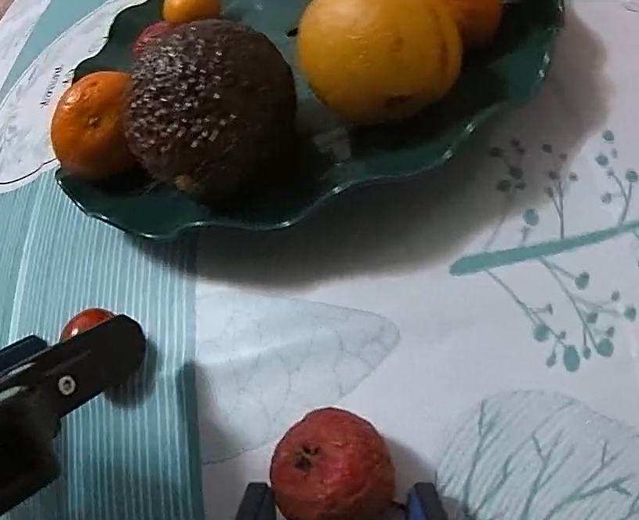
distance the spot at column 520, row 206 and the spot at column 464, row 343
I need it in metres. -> 0.051
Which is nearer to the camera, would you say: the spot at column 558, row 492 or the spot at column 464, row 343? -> spot at column 558, row 492
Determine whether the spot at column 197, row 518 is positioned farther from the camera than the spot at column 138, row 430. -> no
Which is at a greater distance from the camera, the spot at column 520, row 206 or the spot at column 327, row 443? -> spot at column 520, row 206
